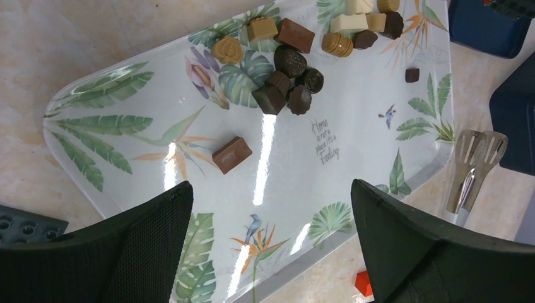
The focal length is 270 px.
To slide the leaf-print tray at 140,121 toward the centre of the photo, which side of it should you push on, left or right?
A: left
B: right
A: left
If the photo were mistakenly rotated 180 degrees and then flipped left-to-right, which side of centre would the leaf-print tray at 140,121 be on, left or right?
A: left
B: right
A: left
